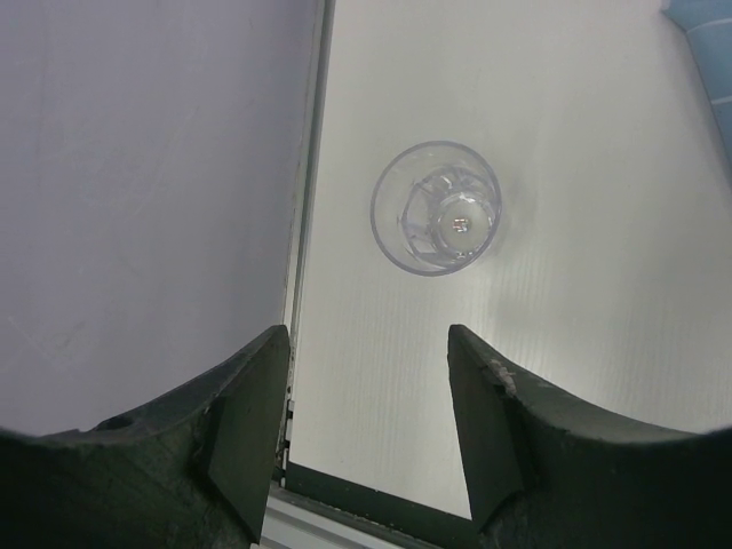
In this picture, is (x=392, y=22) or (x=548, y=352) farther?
(x=392, y=22)

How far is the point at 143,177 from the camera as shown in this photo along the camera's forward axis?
0.32 metres

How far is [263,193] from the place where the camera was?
436 millimetres

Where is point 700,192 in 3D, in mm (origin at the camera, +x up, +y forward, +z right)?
(53, 289, 215)

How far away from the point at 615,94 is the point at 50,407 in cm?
43.1

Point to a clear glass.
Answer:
[438, 208]

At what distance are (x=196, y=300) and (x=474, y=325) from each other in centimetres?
23.1

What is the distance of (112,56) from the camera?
29.0cm

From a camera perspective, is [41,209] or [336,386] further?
[336,386]

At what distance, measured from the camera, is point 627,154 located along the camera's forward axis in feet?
1.01

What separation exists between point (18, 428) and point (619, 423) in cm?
32.3

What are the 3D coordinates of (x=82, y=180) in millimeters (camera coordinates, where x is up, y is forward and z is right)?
(60, 281, -185)

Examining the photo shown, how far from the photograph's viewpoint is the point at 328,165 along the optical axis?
1.354 feet

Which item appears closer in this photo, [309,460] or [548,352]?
[548,352]

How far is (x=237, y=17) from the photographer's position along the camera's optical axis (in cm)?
38.3

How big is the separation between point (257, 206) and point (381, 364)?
191 millimetres

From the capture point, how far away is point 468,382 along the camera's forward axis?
0.377 ft

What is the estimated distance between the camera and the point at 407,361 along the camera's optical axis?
37.4 cm
